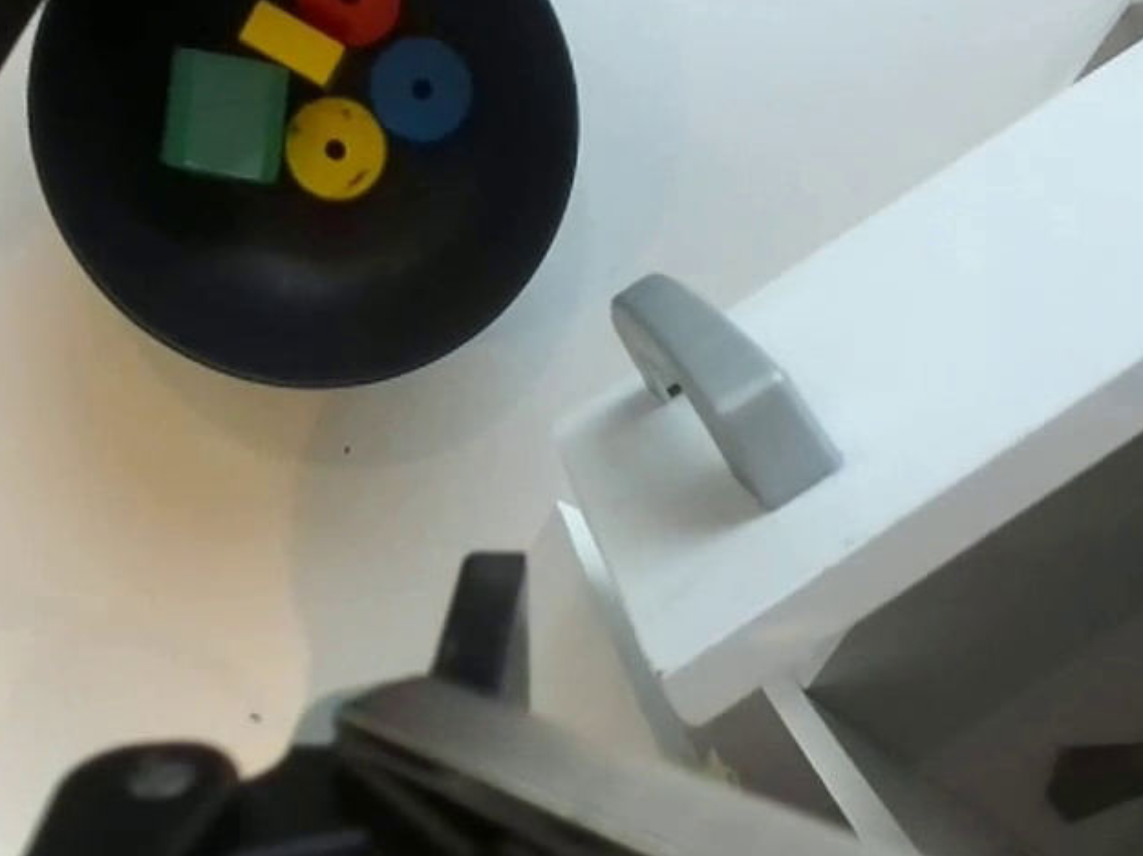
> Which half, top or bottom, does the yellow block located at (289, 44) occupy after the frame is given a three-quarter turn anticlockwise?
Top
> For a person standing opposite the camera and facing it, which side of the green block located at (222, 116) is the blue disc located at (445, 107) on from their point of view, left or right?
Left
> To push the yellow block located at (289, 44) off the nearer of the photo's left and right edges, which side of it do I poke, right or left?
Right
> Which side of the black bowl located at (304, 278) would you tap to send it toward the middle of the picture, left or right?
Left
